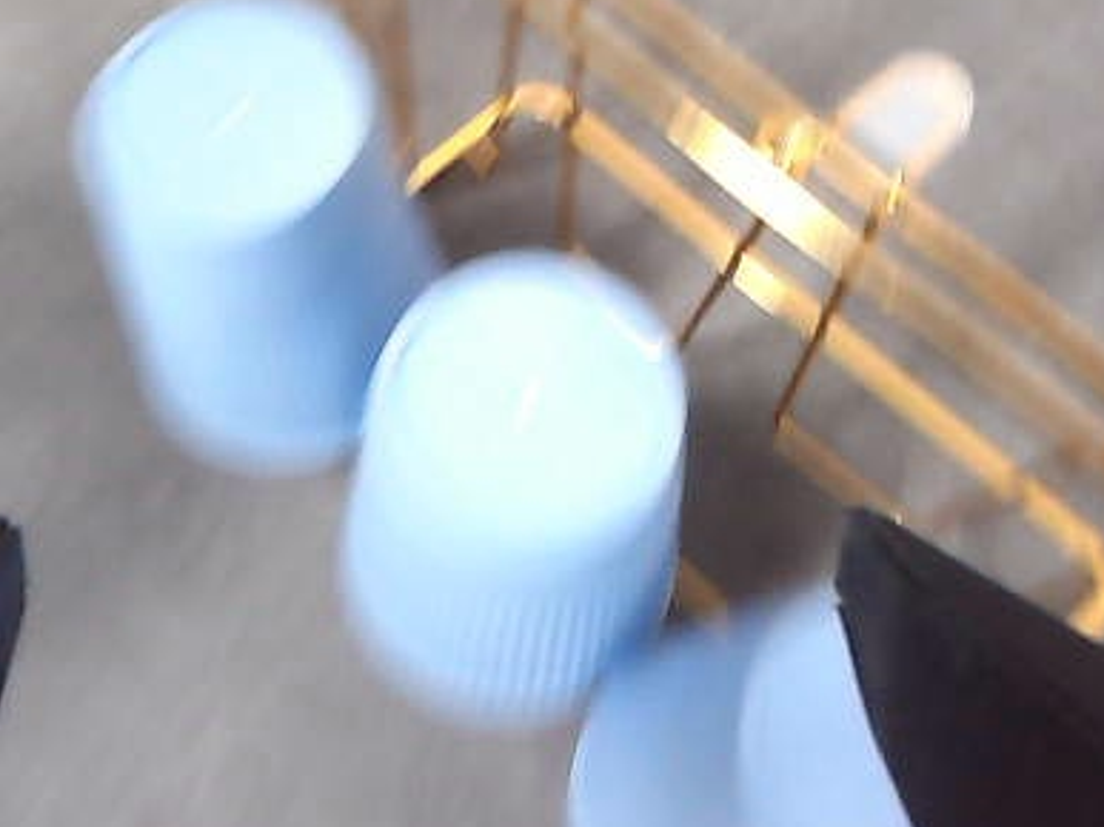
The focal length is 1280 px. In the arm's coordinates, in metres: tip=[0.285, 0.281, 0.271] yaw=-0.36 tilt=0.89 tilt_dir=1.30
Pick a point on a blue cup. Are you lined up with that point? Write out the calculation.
Blue cup: pixel (266, 243)
Where the gripper would land, going straight down: (525, 822)
Offset right in the image ≈ -0.041 m
Offset up in the image ≈ 0.086 m
Image right, in the arm's axes = (cos(yaw), sin(yaw)) = (cos(-0.36), sin(-0.36)) = (0.936, -0.352)
Image up, in the arm's axes = (-sin(yaw), cos(yaw)) = (0.352, 0.936)
Move = offset right * image right + offset up * image up = -0.041 * (0.936, -0.352) + 0.086 * (0.352, 0.936) = (-0.008, 0.095) m
New position = tip + move = (0.285, 0.281) + (-0.008, 0.095) = (0.277, 0.376) m
Length of the move = sqrt((-0.008)^2 + 0.095^2) = 0.095 m
Lined up (within 0.02 m)? 0.095 >= 0.02, so no
